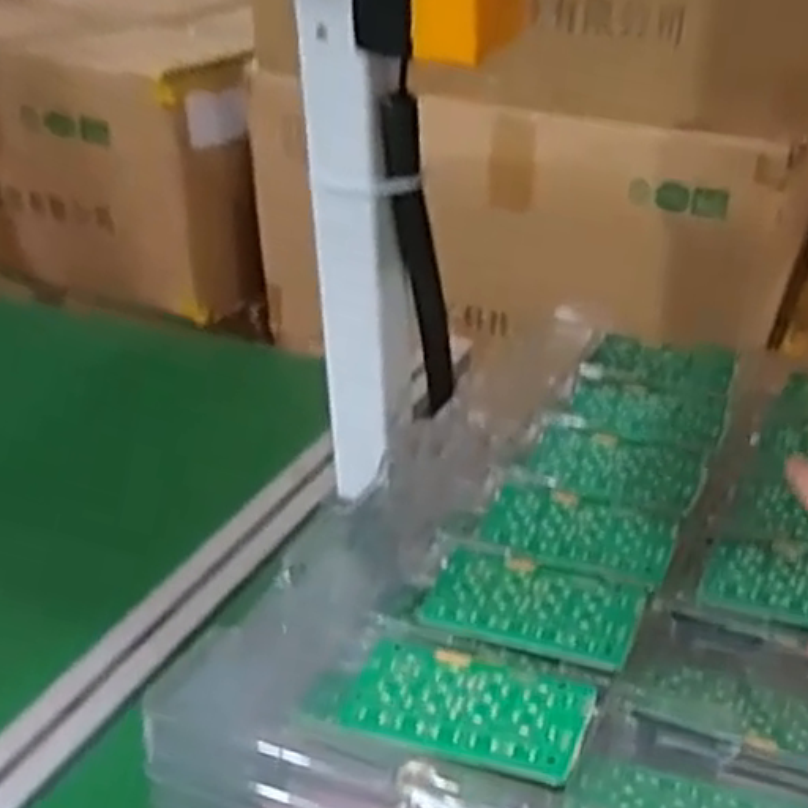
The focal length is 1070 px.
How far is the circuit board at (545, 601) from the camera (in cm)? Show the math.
Opposite edges: (427, 586), (635, 638)
Physical size ≈ 9.6 cm
Size in the image = sqrt((635 - 427)^2 + (638 - 586)^2) = 214 px
Depth = focal length * physical size / size in the image = 1070 * 9.6 / 214 = 48.0 cm
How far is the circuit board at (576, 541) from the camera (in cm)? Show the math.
Opposite edges: (484, 509), (671, 559)
Physical size ≈ 9.6 cm
Size in the image = sqrt((671 - 484)^2 + (559 - 509)^2) = 194 px
Depth = focal length * physical size / size in the image = 1070 * 9.6 / 194 = 52.9 cm
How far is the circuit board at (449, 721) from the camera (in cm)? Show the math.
Opposite edges: (346, 681), (584, 741)
Physical size ≈ 9.8 cm
Size in the image = sqrt((584 - 346)^2 + (741 - 681)^2) = 245 px
Depth = focal length * physical size / size in the image = 1070 * 9.8 / 245 = 42.8 cm
